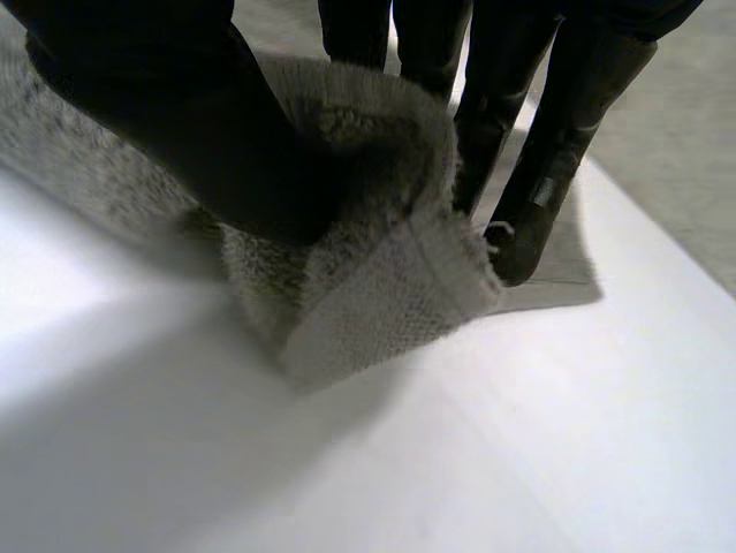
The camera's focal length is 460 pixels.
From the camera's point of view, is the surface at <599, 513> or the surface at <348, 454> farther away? The surface at <599, 513>.
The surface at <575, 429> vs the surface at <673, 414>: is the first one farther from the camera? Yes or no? No.
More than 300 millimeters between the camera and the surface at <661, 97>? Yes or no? Yes.
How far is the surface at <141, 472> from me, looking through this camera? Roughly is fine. Approx. 131 millimeters.
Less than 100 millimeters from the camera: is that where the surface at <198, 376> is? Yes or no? No.
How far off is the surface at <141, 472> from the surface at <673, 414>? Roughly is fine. Approx. 331 millimeters.
